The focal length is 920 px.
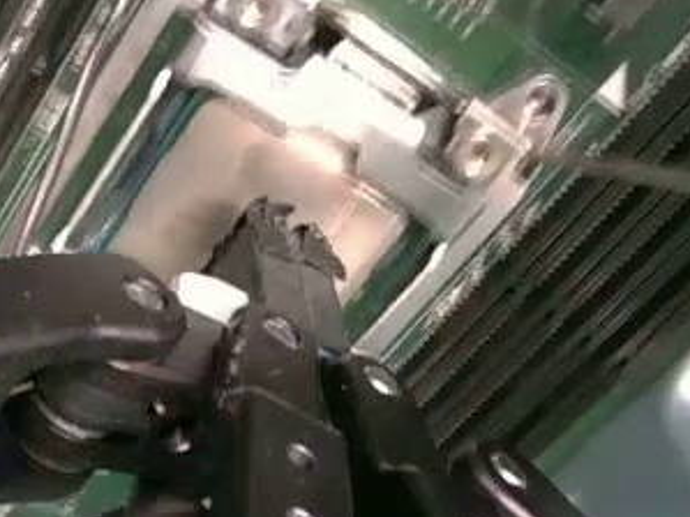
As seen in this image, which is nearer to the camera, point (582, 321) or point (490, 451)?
point (490, 451)

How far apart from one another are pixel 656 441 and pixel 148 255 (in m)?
0.109

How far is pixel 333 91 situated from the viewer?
0.155 meters

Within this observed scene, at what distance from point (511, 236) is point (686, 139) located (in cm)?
3.4

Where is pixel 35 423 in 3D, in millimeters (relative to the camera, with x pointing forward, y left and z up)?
(102, 36, -19)

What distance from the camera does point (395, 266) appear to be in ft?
0.581

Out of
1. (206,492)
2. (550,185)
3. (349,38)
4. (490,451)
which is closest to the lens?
(206,492)

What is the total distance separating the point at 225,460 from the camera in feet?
0.289

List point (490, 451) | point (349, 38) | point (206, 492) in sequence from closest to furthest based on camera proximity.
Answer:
1. point (206, 492)
2. point (490, 451)
3. point (349, 38)

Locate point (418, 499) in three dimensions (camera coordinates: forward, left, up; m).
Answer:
(0.098, -0.008, -0.026)

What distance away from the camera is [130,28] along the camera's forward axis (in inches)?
5.89

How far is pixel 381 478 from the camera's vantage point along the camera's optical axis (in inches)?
4.11

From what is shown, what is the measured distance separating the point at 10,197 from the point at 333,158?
0.058 m

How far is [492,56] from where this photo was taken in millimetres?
161

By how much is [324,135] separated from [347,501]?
0.082 m

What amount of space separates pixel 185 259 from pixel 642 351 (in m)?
0.095

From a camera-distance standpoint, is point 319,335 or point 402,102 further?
point 402,102

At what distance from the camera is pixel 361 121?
15.8cm

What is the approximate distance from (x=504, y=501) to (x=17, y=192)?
0.327 feet

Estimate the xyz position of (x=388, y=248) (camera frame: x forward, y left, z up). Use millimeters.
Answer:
(169, -8, 2)

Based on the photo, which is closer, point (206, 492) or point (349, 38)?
point (206, 492)

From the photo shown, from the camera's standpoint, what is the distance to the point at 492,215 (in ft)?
0.576

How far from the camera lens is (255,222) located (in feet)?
0.516
